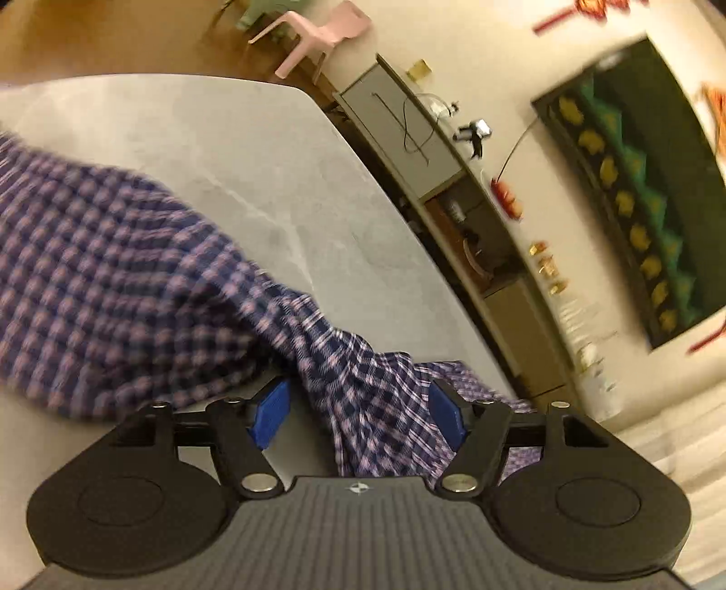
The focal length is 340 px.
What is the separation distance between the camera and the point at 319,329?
0.599 ft

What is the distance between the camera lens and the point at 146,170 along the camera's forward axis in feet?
0.532

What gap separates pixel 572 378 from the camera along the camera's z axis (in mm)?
1459

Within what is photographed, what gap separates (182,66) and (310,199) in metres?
1.392

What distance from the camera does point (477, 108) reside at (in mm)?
1467

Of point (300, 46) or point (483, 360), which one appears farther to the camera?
point (300, 46)

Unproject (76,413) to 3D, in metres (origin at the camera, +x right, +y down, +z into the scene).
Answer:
(-0.109, 0.041, 0.093)

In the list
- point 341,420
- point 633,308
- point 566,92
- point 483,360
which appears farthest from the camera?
point 633,308

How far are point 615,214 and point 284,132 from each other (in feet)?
5.525

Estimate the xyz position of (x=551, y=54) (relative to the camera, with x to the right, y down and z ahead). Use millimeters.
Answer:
(972, -1270, 1157)

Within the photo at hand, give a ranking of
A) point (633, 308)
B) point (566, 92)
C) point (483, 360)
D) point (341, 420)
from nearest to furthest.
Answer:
point (341, 420) → point (483, 360) → point (566, 92) → point (633, 308)

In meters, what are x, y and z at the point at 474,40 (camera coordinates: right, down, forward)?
(0.598, -1.378, 1.295)

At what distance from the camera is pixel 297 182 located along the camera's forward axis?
27.4 cm

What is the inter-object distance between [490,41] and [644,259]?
1372 millimetres

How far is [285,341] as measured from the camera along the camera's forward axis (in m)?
0.168

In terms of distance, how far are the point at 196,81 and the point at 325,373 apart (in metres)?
0.269

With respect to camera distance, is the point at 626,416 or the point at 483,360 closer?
the point at 483,360

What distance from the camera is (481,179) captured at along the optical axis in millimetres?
1334

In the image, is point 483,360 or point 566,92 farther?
point 566,92

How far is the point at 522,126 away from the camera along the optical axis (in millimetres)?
1407

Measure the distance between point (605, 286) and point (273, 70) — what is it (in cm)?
216.7

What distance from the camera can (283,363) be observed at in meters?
0.179

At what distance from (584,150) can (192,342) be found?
1.759 meters
